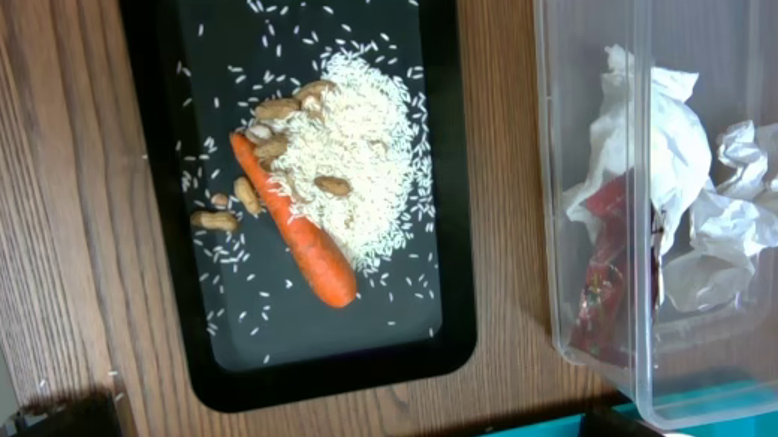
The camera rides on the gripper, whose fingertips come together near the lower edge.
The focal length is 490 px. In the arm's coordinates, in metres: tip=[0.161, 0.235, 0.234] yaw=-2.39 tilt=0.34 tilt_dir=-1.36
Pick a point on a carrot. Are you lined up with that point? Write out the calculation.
Carrot: pixel (325, 268)
Where the gripper would land: (282, 245)
Offset right in the image: about 0.026 m
Offset up in the image: about -0.012 m
Image right, in the arm's axes = (cos(yaw), sin(yaw)) = (cos(-2.39), sin(-2.39)) = (-0.731, -0.683)
Image up, in the arm's axes = (-sin(yaw), cos(yaw)) = (0.683, -0.731)
Move = offset right * image right + offset up * image up = 0.026 * (-0.731, -0.683) + (-0.012) * (0.683, -0.731) = (-0.027, -0.009) m
New position = tip + move = (0.161, 0.235) + (-0.027, -0.009) = (0.134, 0.226) m
Distance to move = sqrt((-0.027)^2 + (-0.009)^2) = 0.028 m
Lined up (within 0.02 m)? 0.028 >= 0.02, so no
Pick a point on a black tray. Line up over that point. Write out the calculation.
Black tray: pixel (322, 350)
Where the gripper would land: (282, 245)
Offset right in the image: about 0.027 m
Offset up in the image: about -0.077 m
Image right, in the arm's axes = (cos(yaw), sin(yaw)) = (cos(-2.39), sin(-2.39)) = (-0.731, -0.683)
Image up, in the arm's axes = (-sin(yaw), cos(yaw)) = (0.683, -0.731)
Move = offset right * image right + offset up * image up = 0.027 * (-0.731, -0.683) + (-0.077) * (0.683, -0.731) = (-0.072, 0.038) m
New position = tip + move = (0.161, 0.235) + (-0.072, 0.038) = (0.089, 0.273) m
Distance to move = sqrt((-0.072)^2 + 0.038^2) = 0.081 m
Lined up before moving (within 0.02 m)? 0.081 >= 0.02, so no
